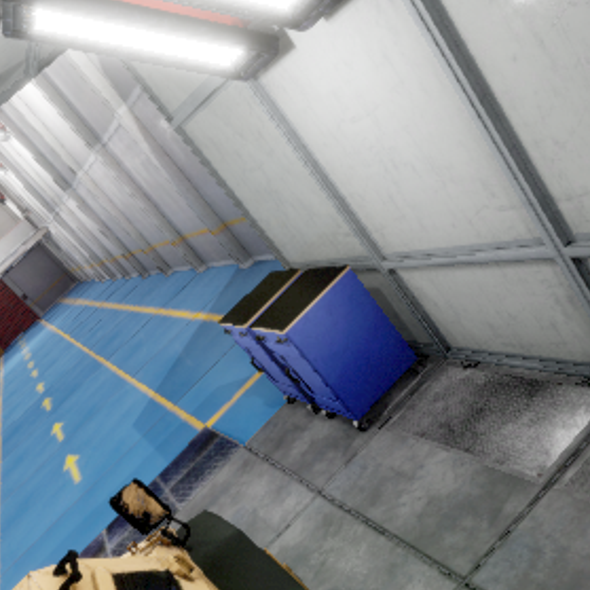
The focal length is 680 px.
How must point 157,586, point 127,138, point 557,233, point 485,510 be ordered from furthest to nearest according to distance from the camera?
point 127,138, point 485,510, point 557,233, point 157,586

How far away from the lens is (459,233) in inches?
184

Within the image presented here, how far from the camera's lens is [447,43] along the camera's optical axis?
3575 mm

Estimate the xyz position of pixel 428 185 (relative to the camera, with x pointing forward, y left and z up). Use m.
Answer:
(4.58, -0.86, 0.66)

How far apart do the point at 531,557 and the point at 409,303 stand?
2672 millimetres

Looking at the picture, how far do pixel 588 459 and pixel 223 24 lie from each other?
3.41m

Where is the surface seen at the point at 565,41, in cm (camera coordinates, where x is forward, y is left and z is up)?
(312, -114, 102)

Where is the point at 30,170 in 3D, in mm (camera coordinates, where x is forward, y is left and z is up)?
(28996, 10779, 4782)

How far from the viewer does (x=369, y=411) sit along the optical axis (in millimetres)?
6177

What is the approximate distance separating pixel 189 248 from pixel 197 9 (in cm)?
1497

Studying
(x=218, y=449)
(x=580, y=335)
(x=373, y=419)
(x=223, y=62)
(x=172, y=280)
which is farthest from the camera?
(x=172, y=280)

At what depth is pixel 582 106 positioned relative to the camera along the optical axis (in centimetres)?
327

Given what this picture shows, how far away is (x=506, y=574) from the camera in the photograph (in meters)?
3.60

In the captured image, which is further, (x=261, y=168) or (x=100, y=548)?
(x=100, y=548)

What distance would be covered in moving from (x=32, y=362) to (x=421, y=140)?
97.6 ft

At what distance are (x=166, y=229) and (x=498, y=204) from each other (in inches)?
612

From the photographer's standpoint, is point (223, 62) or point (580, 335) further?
point (223, 62)

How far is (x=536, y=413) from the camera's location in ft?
15.2

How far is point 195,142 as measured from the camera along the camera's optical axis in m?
7.13

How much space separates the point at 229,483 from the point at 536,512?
12.3ft

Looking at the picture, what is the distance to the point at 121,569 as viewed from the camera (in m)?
2.56

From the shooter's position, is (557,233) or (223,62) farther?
(223,62)

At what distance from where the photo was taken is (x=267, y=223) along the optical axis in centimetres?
720
